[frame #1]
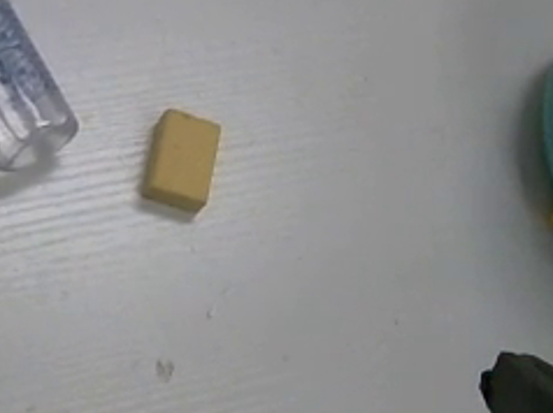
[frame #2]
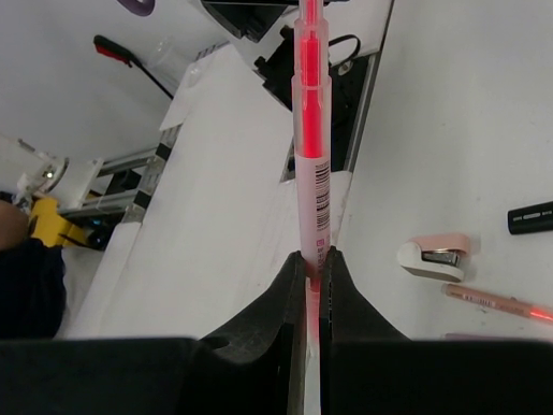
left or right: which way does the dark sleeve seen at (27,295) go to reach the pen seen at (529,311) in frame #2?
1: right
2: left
1
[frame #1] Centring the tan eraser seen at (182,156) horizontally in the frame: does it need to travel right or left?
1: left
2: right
2
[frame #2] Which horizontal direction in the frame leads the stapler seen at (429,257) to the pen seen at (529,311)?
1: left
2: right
2
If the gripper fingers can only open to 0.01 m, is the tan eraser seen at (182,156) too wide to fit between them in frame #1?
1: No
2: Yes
2
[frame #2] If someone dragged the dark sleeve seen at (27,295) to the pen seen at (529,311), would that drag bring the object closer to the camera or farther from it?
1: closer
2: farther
1
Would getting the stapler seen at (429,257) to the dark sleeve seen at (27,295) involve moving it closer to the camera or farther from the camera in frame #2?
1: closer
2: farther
2
